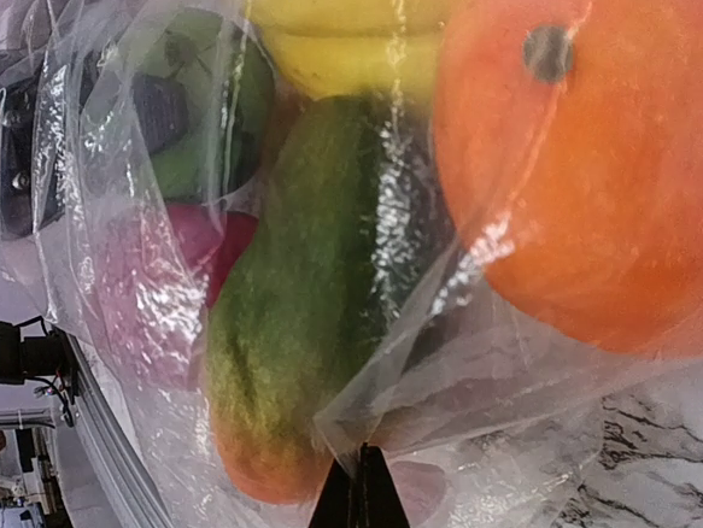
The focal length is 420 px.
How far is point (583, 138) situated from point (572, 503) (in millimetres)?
96

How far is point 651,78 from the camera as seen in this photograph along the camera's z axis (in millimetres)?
70

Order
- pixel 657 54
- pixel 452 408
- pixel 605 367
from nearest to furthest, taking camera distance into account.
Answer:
pixel 657 54 → pixel 605 367 → pixel 452 408

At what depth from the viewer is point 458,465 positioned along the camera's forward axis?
120 millimetres

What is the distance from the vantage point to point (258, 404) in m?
0.100

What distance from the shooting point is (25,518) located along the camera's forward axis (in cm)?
249.4

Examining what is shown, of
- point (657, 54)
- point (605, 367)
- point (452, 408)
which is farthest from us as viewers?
point (452, 408)

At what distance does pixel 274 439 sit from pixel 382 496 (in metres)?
0.037

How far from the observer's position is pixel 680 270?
2.80 inches

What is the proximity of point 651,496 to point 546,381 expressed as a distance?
0.151 feet

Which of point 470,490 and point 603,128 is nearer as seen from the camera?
point 603,128

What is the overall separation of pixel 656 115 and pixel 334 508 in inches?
4.16

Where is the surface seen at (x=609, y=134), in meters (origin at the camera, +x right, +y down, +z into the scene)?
(0.057, -0.028, 0.076)

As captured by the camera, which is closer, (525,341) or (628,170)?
(628,170)

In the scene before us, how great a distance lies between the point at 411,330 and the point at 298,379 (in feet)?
0.113

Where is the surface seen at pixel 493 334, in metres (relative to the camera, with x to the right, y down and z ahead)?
(0.041, 0.020, 0.113)

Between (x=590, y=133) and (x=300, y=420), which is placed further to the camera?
(x=300, y=420)

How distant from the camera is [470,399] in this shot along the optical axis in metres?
0.115

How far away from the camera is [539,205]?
87mm

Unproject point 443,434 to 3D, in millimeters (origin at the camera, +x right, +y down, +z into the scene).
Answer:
(28, 51, 116)

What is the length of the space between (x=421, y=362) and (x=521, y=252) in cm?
4.5

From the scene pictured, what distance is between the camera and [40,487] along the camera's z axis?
3.178ft

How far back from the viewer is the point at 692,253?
0.068m
